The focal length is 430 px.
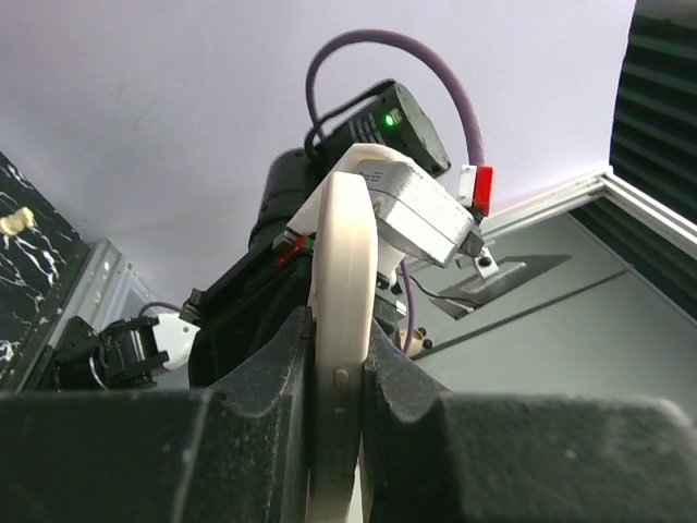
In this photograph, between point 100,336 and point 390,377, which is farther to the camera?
point 100,336

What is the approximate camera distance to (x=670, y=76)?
220.2cm

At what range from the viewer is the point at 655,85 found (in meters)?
2.322

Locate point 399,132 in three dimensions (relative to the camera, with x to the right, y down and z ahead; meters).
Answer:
(0.031, -0.070, 0.226)

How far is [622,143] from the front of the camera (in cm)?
271.5

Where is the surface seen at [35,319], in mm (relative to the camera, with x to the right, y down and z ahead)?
(-396, 71, 547)

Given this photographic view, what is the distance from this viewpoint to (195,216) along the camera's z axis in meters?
0.754

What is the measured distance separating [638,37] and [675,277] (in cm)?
146.2

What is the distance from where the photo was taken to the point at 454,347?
310.7 centimetres

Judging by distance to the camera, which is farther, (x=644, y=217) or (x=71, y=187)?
(x=644, y=217)

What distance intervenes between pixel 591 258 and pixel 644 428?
148.07 inches

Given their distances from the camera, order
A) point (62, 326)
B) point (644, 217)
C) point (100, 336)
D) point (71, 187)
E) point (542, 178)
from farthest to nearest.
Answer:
1. point (542, 178)
2. point (644, 217)
3. point (71, 187)
4. point (62, 326)
5. point (100, 336)

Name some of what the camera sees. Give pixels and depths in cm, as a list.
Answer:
- case (343,251): 9.4 cm

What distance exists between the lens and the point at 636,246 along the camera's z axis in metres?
2.957

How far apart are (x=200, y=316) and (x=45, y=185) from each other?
23.04 inches

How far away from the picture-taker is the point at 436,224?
160mm

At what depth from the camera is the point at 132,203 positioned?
715 mm

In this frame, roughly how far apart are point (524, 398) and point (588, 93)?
2.861 feet
